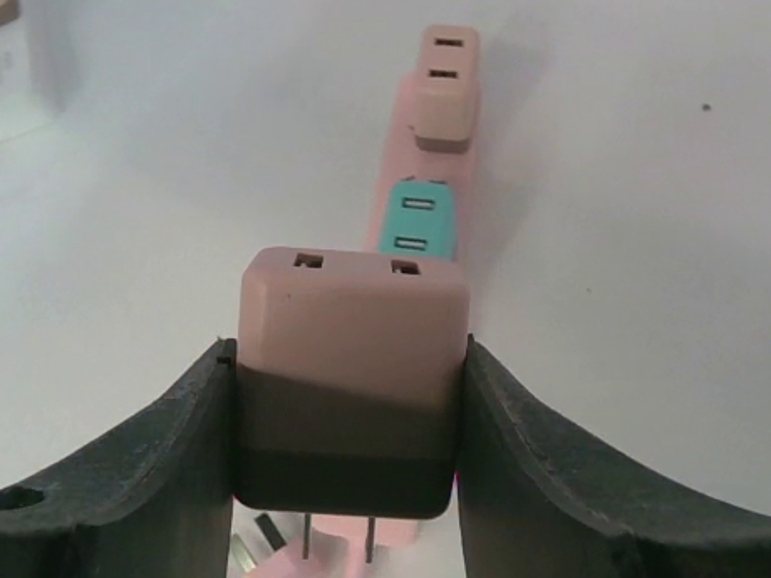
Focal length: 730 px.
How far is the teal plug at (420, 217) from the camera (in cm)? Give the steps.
Actual size ≈ 2.8 cm
Edges: (384, 214), (455, 221)
Apparent size = √((455 - 384)² + (221 - 214)²) = 71 px
Distance = focal length × actual size / apparent size = 730 × 2.8 / 71 = 28.8 cm
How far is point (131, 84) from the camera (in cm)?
44.2
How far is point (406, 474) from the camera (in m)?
0.13
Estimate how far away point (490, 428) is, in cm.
10.5
